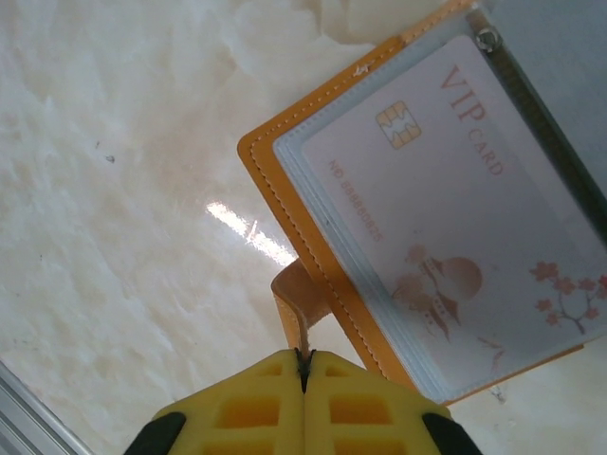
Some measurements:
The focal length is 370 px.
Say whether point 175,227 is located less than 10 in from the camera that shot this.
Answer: yes
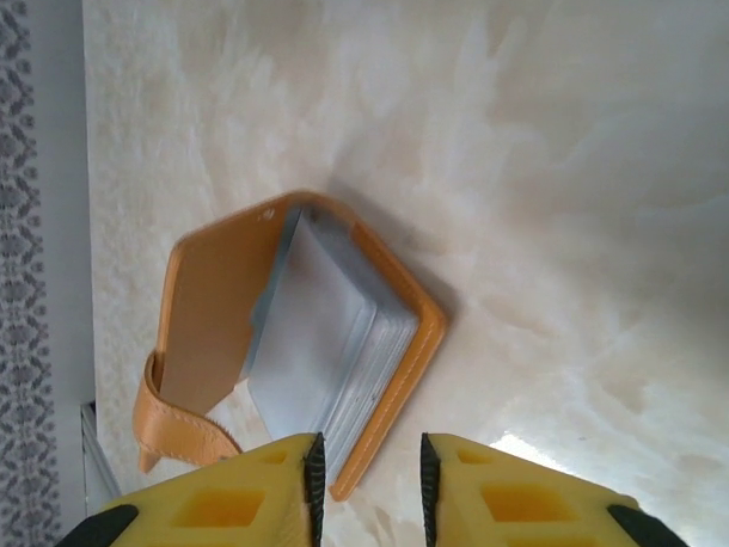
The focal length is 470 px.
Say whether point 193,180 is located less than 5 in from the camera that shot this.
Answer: no
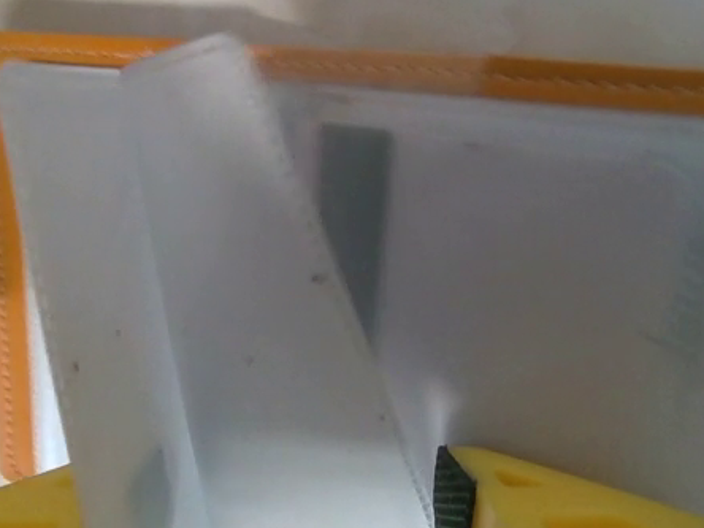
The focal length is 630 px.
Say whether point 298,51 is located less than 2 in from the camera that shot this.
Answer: no
